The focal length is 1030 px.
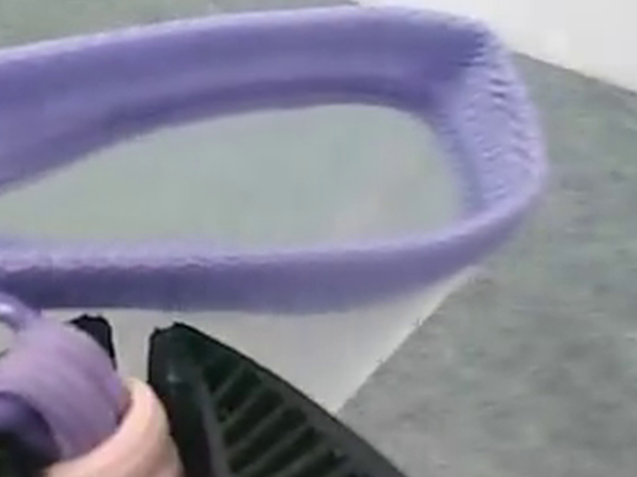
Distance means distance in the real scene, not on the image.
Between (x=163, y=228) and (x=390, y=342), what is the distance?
0.10 meters

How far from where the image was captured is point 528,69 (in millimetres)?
523

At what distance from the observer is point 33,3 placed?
1.672 ft

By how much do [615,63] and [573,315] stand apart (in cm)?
17.5

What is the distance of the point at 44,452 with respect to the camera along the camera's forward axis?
0.10 metres

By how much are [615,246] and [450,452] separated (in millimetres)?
133

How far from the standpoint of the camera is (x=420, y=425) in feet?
1.16

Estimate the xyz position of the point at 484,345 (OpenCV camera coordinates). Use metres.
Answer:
(0.059, 0.038, 0.383)

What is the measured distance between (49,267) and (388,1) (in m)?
0.45

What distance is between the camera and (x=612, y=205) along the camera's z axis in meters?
0.45

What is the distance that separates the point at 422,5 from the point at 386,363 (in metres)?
0.24

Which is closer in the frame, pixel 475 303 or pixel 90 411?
pixel 90 411

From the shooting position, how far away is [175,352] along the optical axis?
12.4 cm

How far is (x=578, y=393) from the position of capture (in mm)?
374

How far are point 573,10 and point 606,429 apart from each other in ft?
0.77

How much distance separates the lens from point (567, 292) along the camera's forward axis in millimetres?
410

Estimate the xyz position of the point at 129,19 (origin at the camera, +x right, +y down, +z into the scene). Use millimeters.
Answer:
(-96, -111, 512)

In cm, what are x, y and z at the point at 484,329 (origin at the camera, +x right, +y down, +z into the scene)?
(6.0, 3.3, 38.9)

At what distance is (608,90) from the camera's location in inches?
20.37
